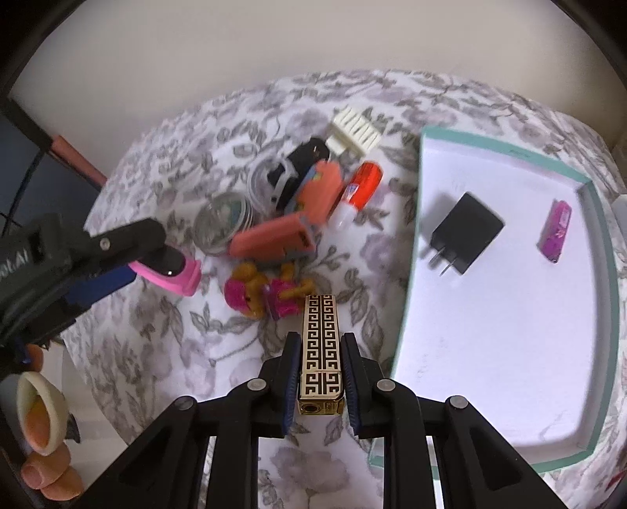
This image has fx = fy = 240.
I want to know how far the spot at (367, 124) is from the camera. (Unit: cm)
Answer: 20.5
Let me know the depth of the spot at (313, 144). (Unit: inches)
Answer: 8.8
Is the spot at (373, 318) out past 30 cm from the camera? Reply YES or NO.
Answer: NO
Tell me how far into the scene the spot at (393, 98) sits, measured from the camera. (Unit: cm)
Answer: 25.6
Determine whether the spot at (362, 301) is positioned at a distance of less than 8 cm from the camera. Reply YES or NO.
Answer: NO
